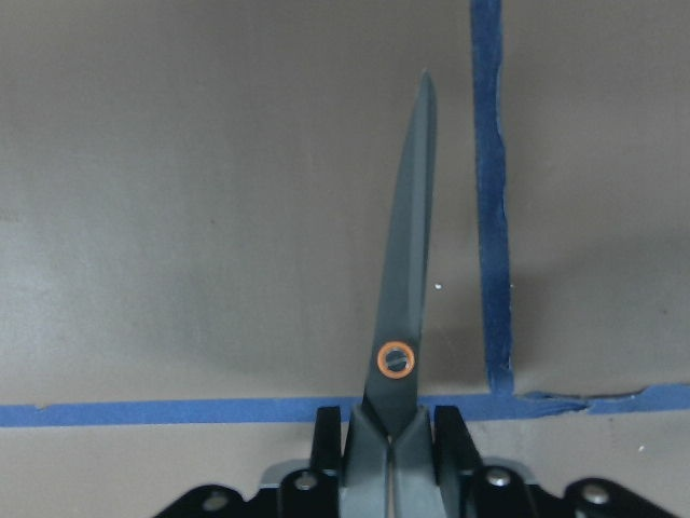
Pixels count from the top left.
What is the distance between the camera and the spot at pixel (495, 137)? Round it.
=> 17 centimeters
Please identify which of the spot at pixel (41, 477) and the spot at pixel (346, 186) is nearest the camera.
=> the spot at pixel (346, 186)
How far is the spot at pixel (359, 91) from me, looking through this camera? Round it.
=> 17 centimeters
